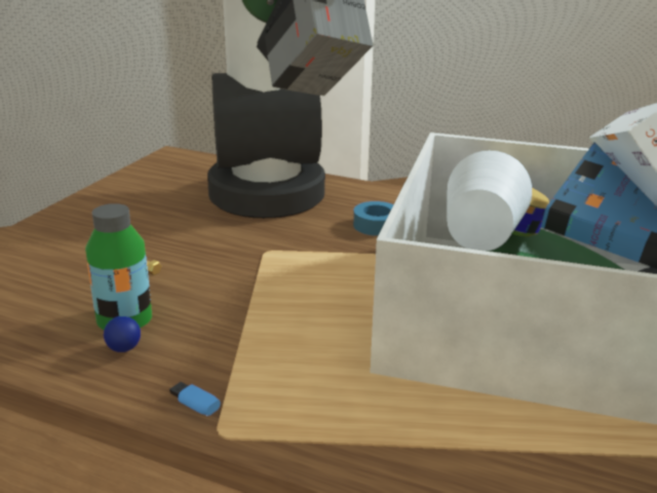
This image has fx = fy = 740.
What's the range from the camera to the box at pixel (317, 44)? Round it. Roughly 45 centimetres.
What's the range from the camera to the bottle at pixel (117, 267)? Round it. 62 centimetres from the camera.
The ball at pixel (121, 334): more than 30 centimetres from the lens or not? Yep.
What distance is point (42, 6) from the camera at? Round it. Estimated at 260 centimetres.
